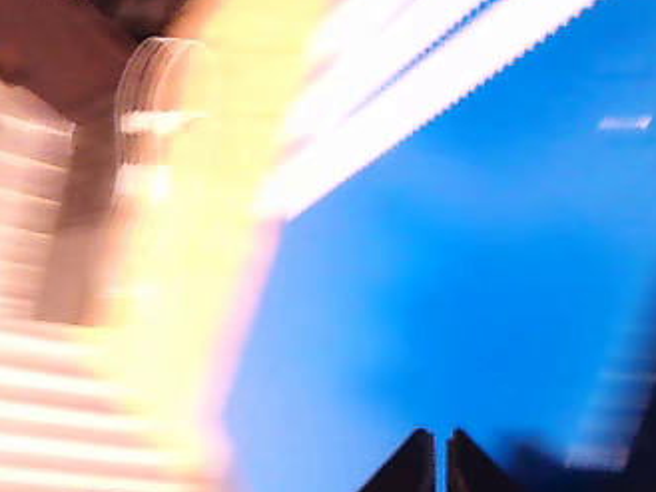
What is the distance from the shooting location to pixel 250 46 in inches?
25.20

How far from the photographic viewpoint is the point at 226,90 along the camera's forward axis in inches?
25.87

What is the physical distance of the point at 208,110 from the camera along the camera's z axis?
0.680 m

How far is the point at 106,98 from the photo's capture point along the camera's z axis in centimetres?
75.7

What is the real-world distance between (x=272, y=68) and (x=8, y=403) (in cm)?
65.8

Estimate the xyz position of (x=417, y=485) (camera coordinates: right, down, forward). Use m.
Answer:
(0.011, 0.029, 0.109)

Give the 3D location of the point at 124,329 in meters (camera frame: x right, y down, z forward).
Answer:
(-0.155, 0.065, 0.720)

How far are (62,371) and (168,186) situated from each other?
0.468 meters

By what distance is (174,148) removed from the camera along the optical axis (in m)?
0.725

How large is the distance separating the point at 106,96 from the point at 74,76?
28 millimetres

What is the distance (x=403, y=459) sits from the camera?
11.7cm

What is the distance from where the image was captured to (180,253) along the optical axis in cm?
65.6

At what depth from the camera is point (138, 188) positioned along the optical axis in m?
0.769

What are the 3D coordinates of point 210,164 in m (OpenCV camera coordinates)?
(-0.082, -0.057, 0.649)

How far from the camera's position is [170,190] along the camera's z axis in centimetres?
71.0
